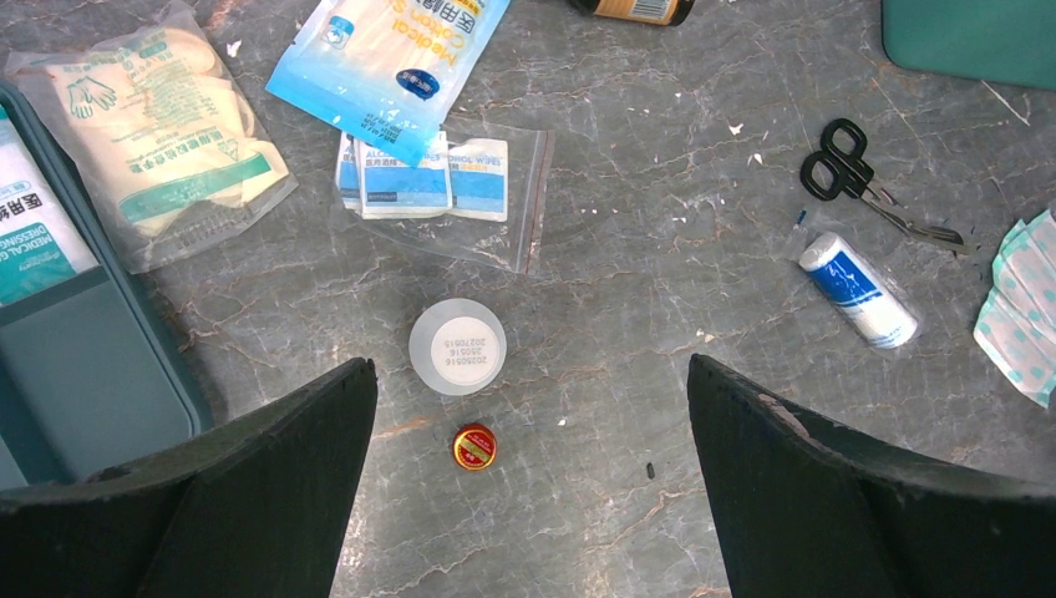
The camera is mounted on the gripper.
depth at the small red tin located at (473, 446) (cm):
30.8
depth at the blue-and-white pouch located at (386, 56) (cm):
30.6
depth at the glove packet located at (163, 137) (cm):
28.0
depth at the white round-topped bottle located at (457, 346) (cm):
22.1
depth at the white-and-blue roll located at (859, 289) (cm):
34.3
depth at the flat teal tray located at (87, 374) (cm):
27.8
